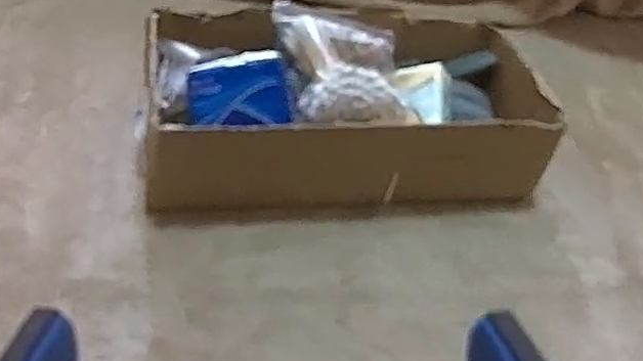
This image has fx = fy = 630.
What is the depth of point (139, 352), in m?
0.300
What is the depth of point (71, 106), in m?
0.428
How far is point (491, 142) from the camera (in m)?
0.356
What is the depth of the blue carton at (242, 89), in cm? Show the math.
Physical size ≈ 5.6 cm
Edge pixels: (187, 93), (287, 86)
Size in the image = √((287 - 187)² + (93 - 86)²) = 100 px
Distance = focal length · physical size / size in the image = 630 · 5.6 / 100 = 35.3 cm
